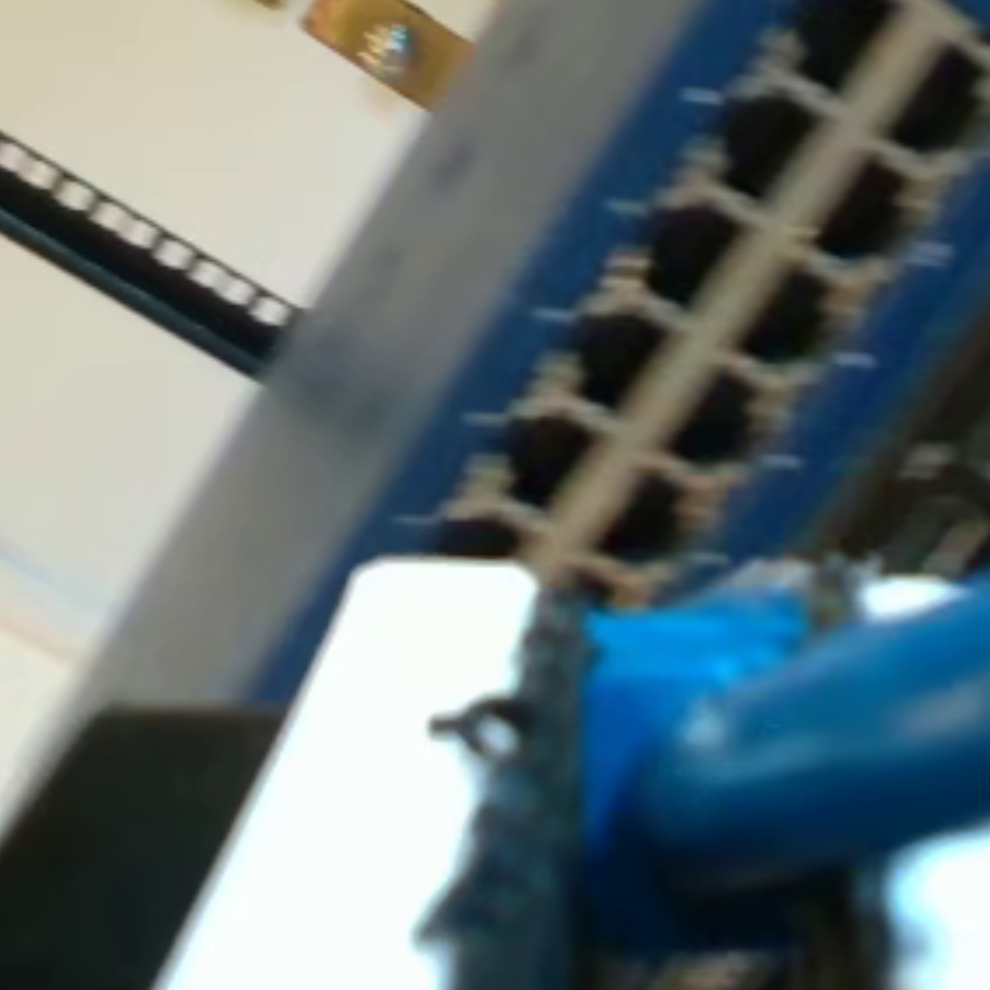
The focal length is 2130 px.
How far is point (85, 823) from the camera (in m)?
0.084
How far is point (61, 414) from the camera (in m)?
3.050
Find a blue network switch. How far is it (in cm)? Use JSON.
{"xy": [809, 57], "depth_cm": 24.0}
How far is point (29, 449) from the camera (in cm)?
306.3
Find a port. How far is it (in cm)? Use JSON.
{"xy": [764, 134], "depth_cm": 24.2}
